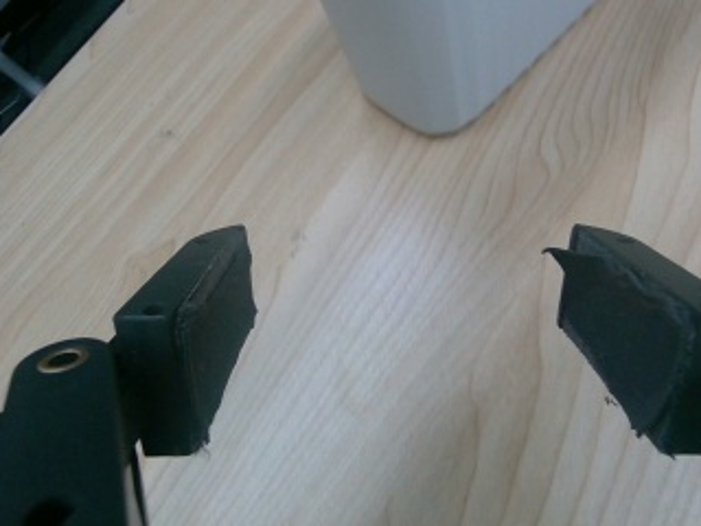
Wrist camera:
Is it the caddy near (x=445, y=55) or point (x=217, y=367) that's farther from the camera?
Answer: caddy near (x=445, y=55)
Along the optical axis, what's the offset from point (x=204, y=371) to point (x=364, y=294), in inches?
Answer: 4.7
How far would I have to move to get from point (x=217, y=367) to the caddy near (x=445, y=55) in a straight line, in inches?
Answer: 5.6
